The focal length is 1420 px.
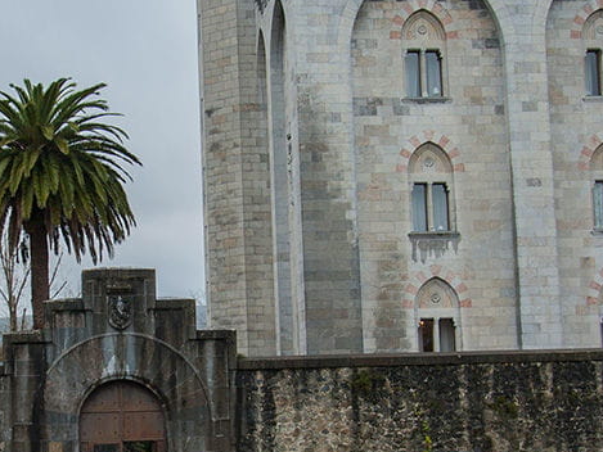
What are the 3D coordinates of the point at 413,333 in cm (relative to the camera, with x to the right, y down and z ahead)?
(311, 300, 4008)

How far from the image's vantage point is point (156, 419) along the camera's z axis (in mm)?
33324

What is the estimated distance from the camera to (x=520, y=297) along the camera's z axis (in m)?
40.6

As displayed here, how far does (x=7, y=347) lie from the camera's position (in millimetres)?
32297

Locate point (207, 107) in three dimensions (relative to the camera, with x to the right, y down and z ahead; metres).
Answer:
(-3.14, -3.97, 47.56)

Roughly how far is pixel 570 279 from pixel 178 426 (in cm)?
1388

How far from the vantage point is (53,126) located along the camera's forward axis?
133ft

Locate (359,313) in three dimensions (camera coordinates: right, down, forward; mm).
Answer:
(1594, 2444, 39647)

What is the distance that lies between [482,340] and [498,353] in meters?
6.87

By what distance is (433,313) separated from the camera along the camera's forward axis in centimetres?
4068

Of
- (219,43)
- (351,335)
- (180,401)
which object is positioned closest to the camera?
(180,401)

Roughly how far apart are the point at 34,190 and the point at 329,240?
8329mm

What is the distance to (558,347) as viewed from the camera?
1593 inches

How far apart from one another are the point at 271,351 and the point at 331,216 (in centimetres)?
712

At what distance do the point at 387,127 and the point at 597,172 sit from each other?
6.45m

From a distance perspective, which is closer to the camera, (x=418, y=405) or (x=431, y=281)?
(x=418, y=405)

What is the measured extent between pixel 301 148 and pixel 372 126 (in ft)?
8.03

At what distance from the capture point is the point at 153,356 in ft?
109

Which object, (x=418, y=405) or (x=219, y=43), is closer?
(x=418, y=405)

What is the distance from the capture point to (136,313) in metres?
33.2

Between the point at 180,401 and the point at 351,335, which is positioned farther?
the point at 351,335

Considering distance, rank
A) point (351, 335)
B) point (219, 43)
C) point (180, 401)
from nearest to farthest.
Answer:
point (180, 401), point (351, 335), point (219, 43)

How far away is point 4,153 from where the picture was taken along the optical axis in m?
40.1
